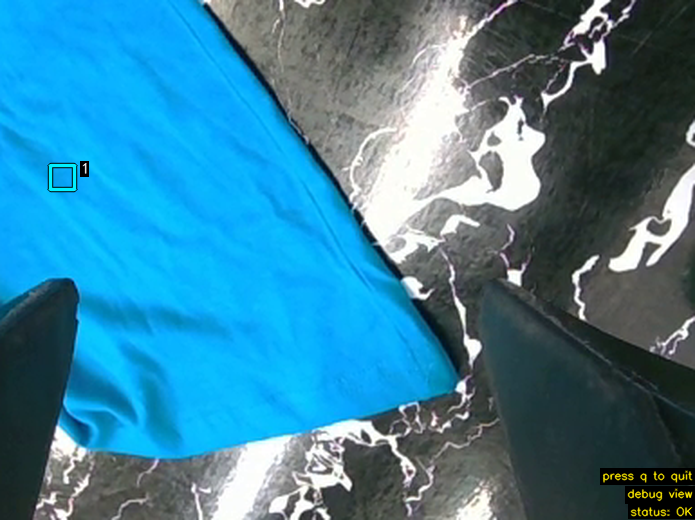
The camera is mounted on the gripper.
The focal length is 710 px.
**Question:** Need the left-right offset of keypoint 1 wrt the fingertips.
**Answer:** 9.5 cm to the left.

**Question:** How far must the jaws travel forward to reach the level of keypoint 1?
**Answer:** Roughly 12.8 cm.

